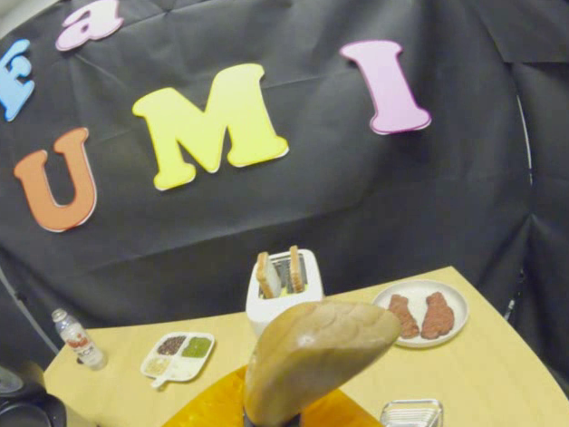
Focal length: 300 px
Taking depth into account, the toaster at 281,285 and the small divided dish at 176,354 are 0.303 m apart.
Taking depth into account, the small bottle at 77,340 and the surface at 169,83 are 0.745 m apart.
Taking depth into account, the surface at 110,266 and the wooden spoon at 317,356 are 0.842 m apart.
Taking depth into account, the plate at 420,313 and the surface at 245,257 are 0.456 m apart.
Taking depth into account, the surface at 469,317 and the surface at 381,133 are 0.521 m apart.
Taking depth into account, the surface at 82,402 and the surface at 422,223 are 0.992 m apart.
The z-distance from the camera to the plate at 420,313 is 0.505 m.
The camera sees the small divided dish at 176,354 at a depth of 0.526 m.
